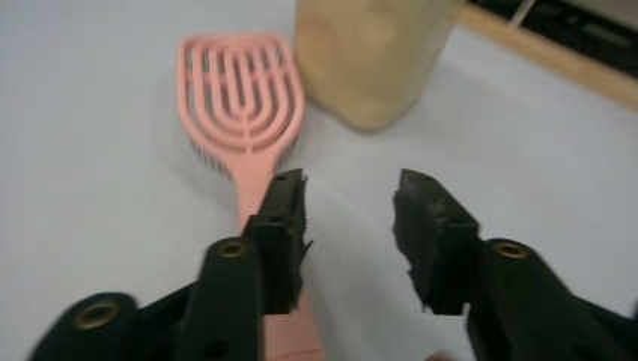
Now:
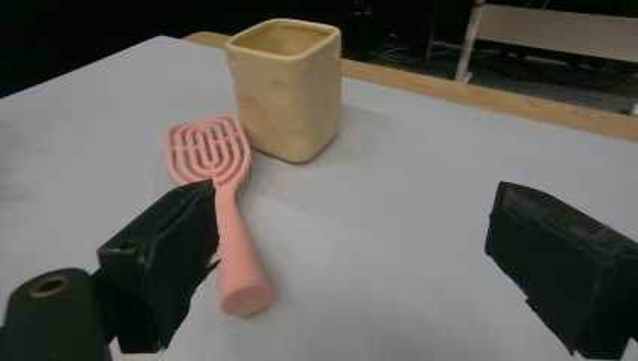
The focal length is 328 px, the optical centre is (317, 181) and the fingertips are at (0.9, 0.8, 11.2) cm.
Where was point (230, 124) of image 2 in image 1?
[277, 49]
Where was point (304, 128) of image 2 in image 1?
[391, 86]
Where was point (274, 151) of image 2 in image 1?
[333, 105]
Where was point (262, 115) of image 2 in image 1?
[333, 48]
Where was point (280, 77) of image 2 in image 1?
[388, 2]
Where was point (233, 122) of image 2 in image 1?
[281, 47]
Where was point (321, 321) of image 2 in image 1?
out of view
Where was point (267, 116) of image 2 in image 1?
[339, 52]
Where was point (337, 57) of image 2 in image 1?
out of view
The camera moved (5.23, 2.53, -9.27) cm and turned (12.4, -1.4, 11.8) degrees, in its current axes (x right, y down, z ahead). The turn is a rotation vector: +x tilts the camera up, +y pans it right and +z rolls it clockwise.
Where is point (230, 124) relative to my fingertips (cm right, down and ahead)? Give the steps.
In image 1: (277, 49)
Lens distortion: small
With the camera's turn undone = (277, 49) rotated by (-12.4, 1.4, -11.8) degrees = (270, 135)
Shift in x = 270 − 230 = 40 px
Pixels from centre = 270 − 317 = -47 px
Depth = (focal length × move right − pixels from centre × move ahead) / shift = (328 × 5.23 − (-47) × (-9.27)) / 40 = (1715.44 − 435.69) / 40 = 1279.75 / 40 = 32.0 cm
Right of the camera = (x − centre x) × depth / focal length = (230 − 317) × 32.0 / 328 = -8.5 cm
Down from the camera = (y − centre y) × depth / focal length = (124 − 181) × 32.0 / 328 = -5.6 cm
Offset = (right, down, depth) − fingertips = (-8.5, -5.6, 32.0) − (0.9, 0.8, 11.2) = (-9.4, -6.4, 20.8) cm
If I closed now, would that point be between the fingertips? no
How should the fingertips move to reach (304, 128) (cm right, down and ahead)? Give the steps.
In image 1: (391, 86)
Lens distortion: small
With the camera's turn undone = (391, 86) rotated by (-12.4, 1.4, -11.8) degrees = (383, 145)
Shift in x = 383 − 304 = 79 px
Pixels from centre = 383 − 317 = 66 px
Depth = (focal length × move right − pixels from centre × move ahead) / shift = (328 × 5.23 − 66 × (-9.27)) / 79 = (1715.44 − (-611.82)) / 79 = 2327.26 / 79 = 29.5 cm
Right of the camera = (x − centre x) × depth / focal length = (304 − 317) × 29.5 / 328 = -1.2 cm
Down from the camera = (y − centre y) × depth / focal length = (128 − 181) × 29.5 / 328 = -4.8 cm
Offset = (right, down, depth) − fingertips = (-1.2, -4.8, 29.5) − (0.9, 0.8, 11.2) = (-2.1, -5.6, 18.3) cm
If I closed now, would that point be between the fingertips? no
